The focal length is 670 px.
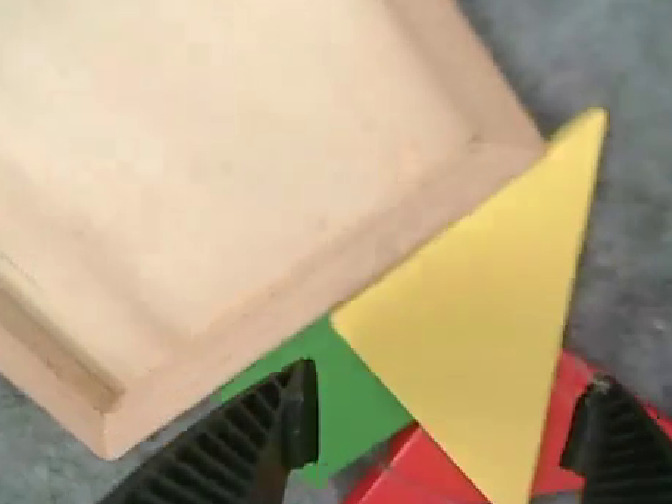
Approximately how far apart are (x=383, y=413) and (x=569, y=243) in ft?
0.20

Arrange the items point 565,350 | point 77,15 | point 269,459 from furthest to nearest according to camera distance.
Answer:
point 565,350
point 77,15
point 269,459

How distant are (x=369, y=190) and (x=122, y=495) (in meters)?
0.08

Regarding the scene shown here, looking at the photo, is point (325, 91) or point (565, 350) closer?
point (325, 91)

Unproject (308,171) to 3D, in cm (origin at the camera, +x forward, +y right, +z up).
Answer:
(14.7, -0.6, 1.8)

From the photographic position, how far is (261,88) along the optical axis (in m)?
0.14

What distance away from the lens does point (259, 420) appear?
109 mm

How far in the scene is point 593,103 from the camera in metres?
0.15

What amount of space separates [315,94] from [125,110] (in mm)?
40

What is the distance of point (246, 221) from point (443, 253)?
0.04 m

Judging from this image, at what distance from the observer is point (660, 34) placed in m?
0.14

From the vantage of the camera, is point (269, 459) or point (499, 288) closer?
point (269, 459)

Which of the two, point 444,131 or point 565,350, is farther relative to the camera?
point 565,350

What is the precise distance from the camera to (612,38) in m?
0.14

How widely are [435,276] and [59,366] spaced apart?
90 millimetres

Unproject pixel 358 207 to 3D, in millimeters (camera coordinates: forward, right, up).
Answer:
(151, 5, 10)

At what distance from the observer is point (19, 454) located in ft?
0.57

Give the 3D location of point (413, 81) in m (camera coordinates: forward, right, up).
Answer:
(0.138, 0.016, 0.035)

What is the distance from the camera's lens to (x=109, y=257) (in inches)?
6.09

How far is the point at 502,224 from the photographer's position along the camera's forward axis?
5.63 inches

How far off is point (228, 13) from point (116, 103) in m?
0.03

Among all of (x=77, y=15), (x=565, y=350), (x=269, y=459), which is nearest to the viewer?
(x=269, y=459)

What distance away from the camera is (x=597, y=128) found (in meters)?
0.14
